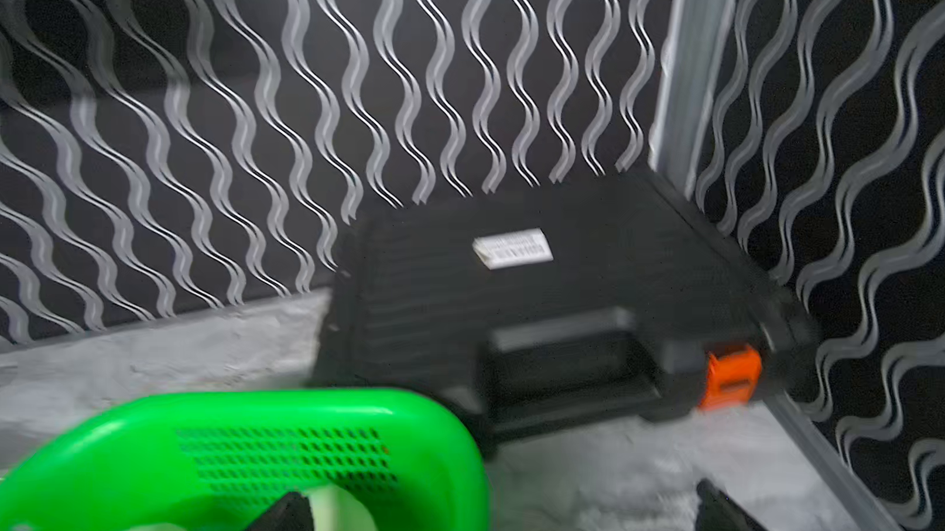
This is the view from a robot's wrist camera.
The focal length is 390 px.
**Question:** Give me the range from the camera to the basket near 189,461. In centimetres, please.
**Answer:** 25.9 cm from the camera.

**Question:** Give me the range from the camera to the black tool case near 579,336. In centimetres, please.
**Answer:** 29.9 cm from the camera.

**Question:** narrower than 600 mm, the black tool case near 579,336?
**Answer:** yes

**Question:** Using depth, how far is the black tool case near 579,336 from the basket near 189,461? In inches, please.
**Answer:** Around 10.9 in, point to point.

